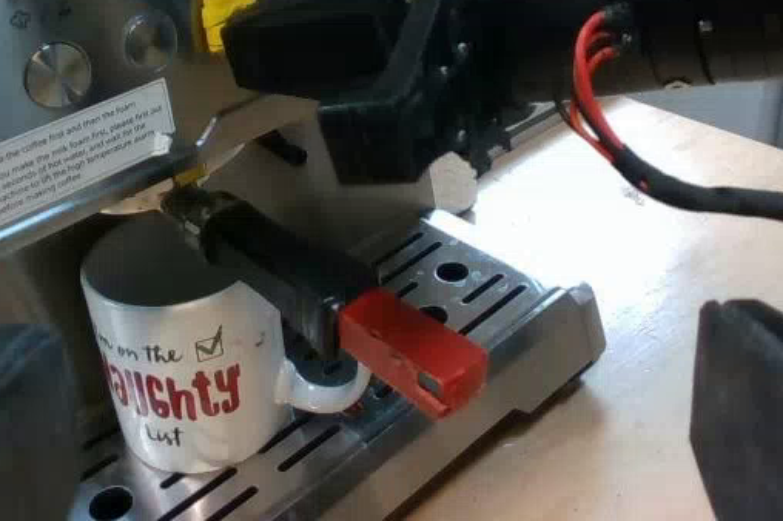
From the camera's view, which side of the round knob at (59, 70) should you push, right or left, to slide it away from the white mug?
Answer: right
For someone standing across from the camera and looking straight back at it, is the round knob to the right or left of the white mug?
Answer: right
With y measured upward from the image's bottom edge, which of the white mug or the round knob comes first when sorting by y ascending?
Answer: the white mug
